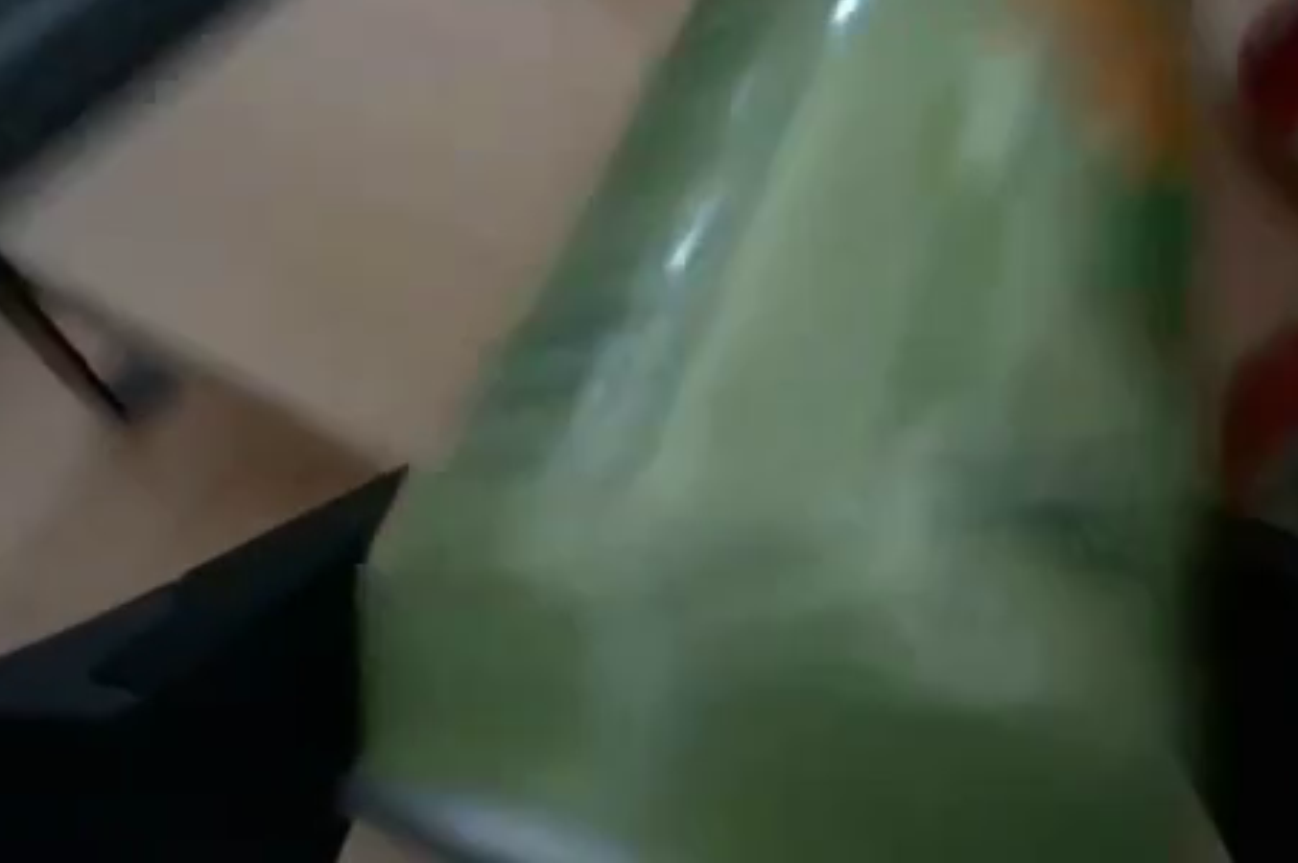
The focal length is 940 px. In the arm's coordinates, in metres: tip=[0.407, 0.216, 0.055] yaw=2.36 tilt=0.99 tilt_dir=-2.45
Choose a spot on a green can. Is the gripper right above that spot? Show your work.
Green can: at (859, 375)
Where the gripper would land: (777, 516)
Gap right in the image ~ 0.000 m
Gap up in the image ~ -0.003 m
Image right, in the arm's axes = (cos(yaw), sin(yaw)) = (cos(2.36), sin(2.36)) = (-0.710, 0.704)
Image up, in the arm's axes = (-sin(yaw), cos(yaw)) = (-0.704, -0.710)
Move = gap right * image right + gap up * image up = 0.000 * (-0.710, 0.704) + (-0.003) * (-0.704, -0.710) = (0.002, 0.002) m
New position = tip + move = (0.407, 0.216) + (0.002, 0.002) = (0.409, 0.218) m
Distance to move = sqrt(0.002**2 + 0.002**2) = 0.003 m
Lined up (within 0.02 m)? 0.003 < 0.02, so yes
